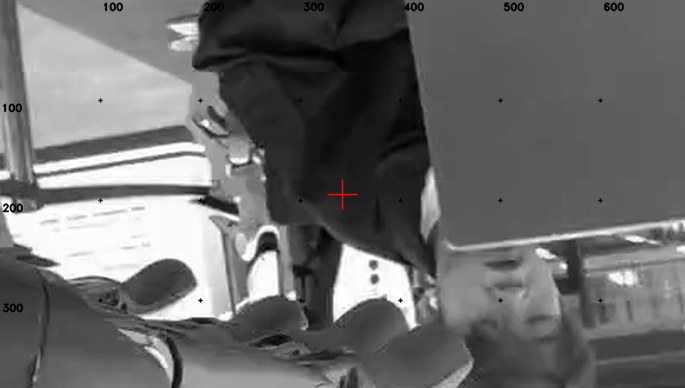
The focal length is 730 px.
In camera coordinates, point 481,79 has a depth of 33.5 centimeters.
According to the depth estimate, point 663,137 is 32.3 centimeters from the camera.
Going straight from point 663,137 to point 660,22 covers 5.3 centimeters.
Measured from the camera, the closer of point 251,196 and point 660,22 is point 660,22.
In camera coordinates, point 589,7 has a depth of 33.6 centimeters.
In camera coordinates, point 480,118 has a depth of 33.1 centimeters.
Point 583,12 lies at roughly 33.6 centimeters from the camera.
